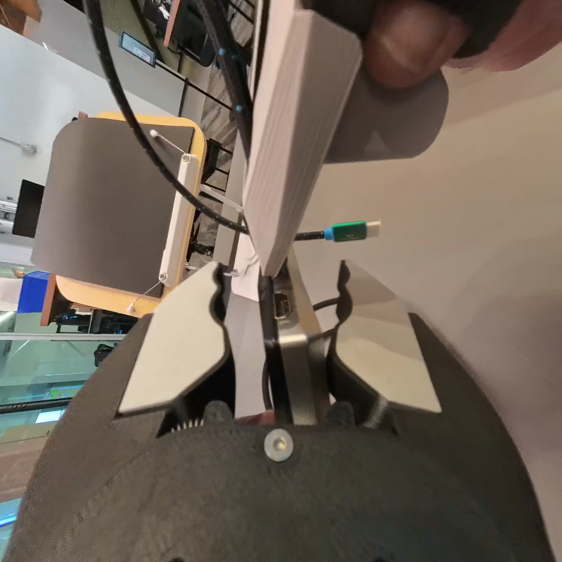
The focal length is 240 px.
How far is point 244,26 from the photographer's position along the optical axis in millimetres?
3106

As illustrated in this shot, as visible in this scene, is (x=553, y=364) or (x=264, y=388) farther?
(x=264, y=388)

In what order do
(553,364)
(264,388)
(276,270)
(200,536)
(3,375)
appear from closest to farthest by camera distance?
1. (200,536)
2. (276,270)
3. (553,364)
4. (264,388)
5. (3,375)

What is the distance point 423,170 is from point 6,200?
4940 mm

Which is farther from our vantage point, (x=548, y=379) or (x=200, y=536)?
(x=548, y=379)

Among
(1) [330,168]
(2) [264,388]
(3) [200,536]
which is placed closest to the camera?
(3) [200,536]

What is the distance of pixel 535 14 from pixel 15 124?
5.137m

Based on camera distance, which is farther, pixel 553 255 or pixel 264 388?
pixel 264 388

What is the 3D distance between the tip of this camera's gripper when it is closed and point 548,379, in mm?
194

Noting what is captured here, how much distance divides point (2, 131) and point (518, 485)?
5181 millimetres

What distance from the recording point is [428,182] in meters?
0.239

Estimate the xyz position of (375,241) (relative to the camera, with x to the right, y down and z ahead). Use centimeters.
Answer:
(11.2, -4.6, 27.8)

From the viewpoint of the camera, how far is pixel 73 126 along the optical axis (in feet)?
1.442

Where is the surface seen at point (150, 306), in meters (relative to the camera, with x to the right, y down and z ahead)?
(-0.217, 0.043, 0.391)

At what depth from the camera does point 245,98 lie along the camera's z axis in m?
0.072

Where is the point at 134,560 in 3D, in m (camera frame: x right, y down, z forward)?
(-0.022, 0.043, 0.036)

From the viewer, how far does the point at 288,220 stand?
7.0 cm

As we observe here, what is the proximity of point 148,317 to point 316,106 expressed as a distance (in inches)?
3.31

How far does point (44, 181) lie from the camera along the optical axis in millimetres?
3354

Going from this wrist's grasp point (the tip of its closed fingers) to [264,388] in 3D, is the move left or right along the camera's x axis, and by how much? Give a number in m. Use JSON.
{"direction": "left", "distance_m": 0.027}

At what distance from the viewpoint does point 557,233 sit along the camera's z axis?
16.3 centimetres

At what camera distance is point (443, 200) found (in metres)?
0.225

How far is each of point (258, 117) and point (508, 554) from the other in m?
0.100

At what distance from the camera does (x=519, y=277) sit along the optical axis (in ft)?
0.576

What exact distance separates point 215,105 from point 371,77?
4795mm

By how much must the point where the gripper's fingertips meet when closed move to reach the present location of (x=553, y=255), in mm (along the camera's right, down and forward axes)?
(188, -8, 21)

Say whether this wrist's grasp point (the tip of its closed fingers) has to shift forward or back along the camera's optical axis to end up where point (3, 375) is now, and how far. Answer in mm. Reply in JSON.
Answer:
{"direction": "forward", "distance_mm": 3955}
